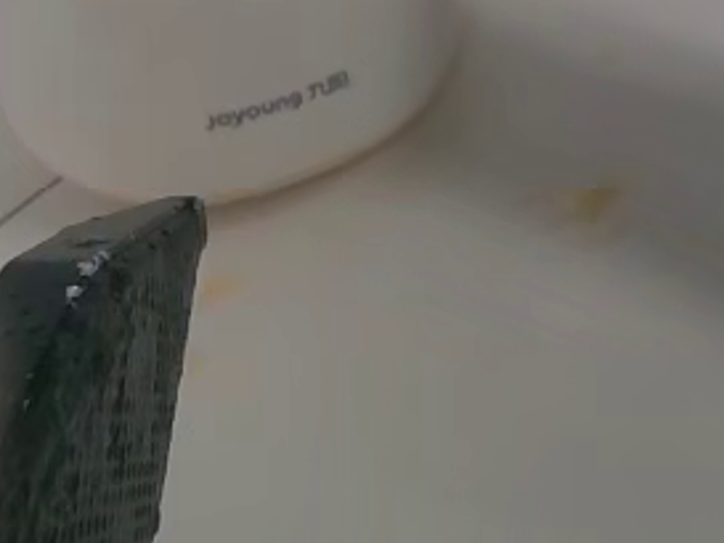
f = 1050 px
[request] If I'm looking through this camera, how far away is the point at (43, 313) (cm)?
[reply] 7.1
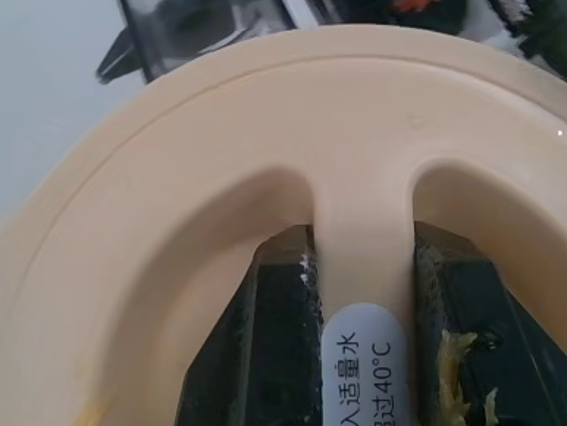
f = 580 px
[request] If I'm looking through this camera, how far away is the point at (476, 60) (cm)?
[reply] 10.3
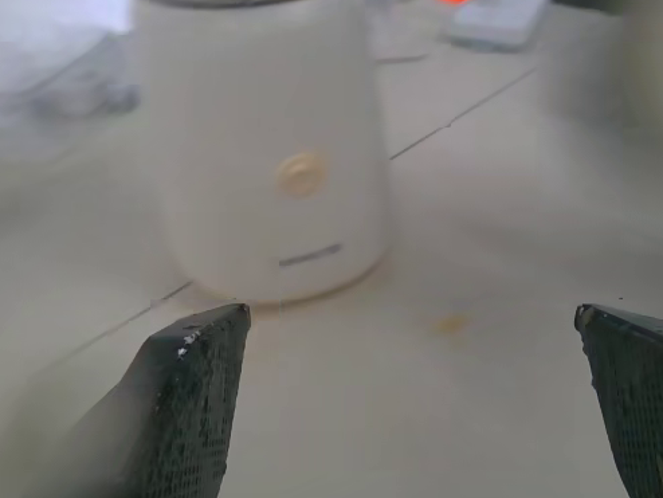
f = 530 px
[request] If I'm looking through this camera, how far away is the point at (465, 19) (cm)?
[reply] 58.9
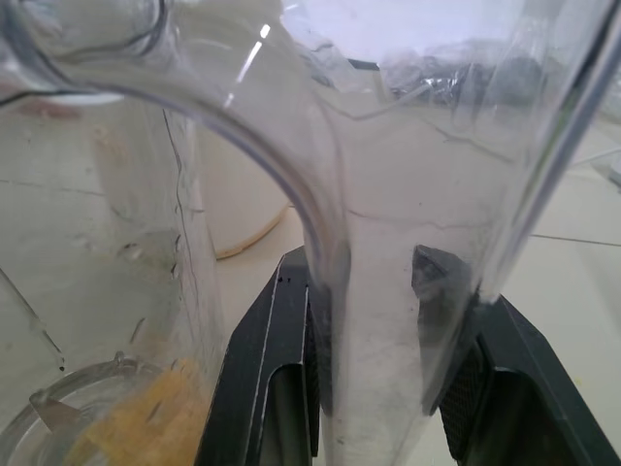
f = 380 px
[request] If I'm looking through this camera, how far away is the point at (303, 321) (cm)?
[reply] 6.5
